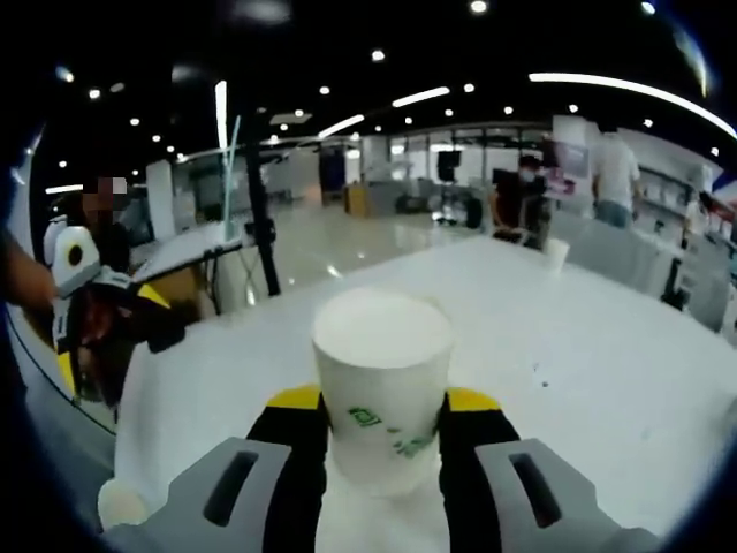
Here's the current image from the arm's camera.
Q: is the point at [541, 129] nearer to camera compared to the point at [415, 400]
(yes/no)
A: no
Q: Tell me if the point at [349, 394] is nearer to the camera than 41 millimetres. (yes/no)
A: no
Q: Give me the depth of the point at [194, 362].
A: approximately 309 millimetres
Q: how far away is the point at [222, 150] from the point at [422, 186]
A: approximately 4714 millimetres
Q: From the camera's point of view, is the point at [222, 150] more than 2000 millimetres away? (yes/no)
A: yes
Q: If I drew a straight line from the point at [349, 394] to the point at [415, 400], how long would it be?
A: approximately 22 millimetres
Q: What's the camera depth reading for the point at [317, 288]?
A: approximately 554 millimetres
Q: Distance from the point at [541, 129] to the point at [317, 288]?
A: approximately 5404 millimetres
